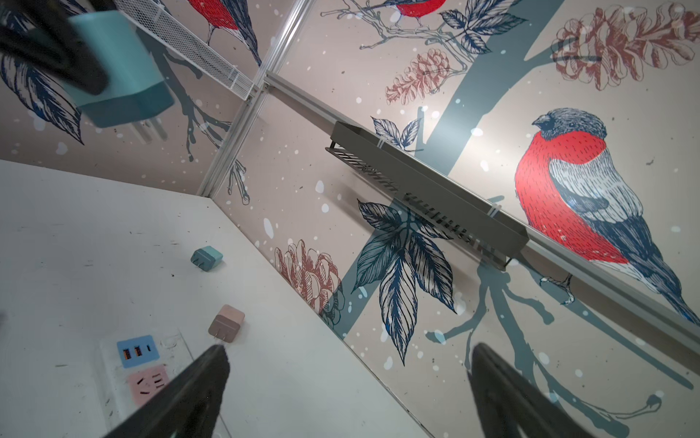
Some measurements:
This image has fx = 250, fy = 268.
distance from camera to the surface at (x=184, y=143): 0.73m.
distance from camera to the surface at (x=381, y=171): 0.46m.
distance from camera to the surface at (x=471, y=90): 0.57m.
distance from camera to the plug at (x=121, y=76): 0.12m.
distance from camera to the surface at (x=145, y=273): 0.41m.
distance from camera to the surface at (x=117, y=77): 0.12m.
